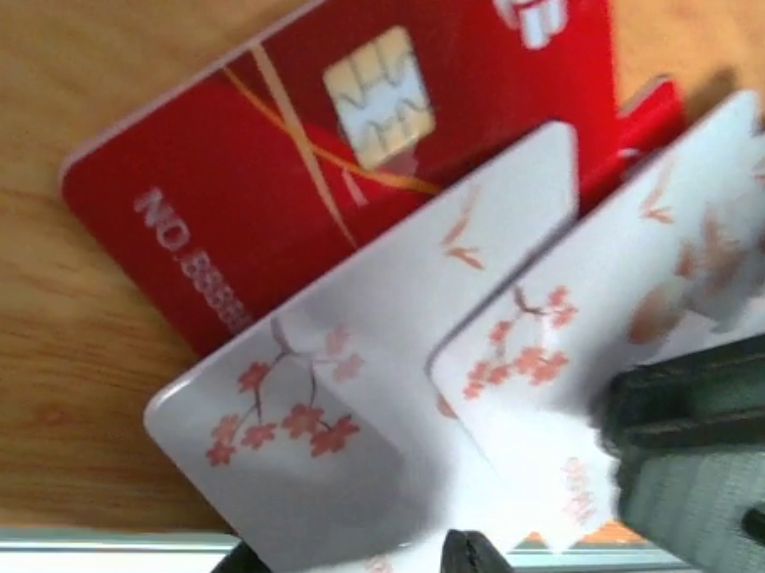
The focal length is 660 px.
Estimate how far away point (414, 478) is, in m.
0.10
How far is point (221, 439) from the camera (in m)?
0.07
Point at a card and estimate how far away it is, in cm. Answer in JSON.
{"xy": [269, 167], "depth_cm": 5.9}
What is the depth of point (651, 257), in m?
0.09
